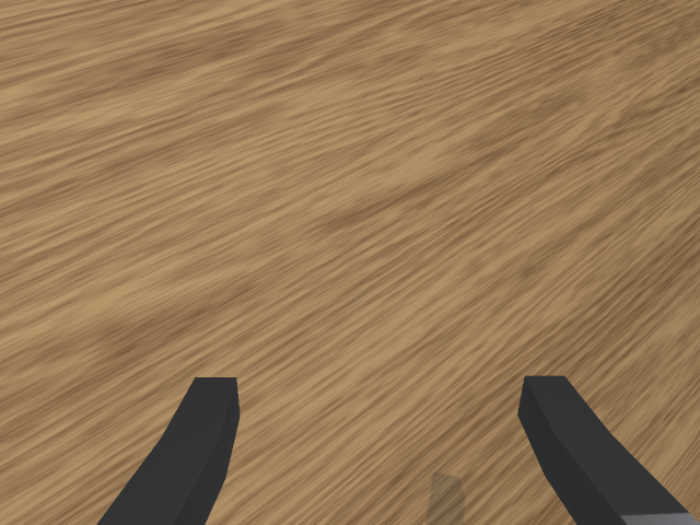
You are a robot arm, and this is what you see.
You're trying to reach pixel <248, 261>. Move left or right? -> Left.
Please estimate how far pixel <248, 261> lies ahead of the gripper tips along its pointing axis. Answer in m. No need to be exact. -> Roughly 0.03 metres.
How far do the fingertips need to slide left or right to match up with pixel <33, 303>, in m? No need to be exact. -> Estimate: 0.08 metres left.
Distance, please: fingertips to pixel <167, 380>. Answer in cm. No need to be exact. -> I'd put it at 5 centimetres.
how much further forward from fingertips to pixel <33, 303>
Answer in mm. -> Still 10 millimetres.
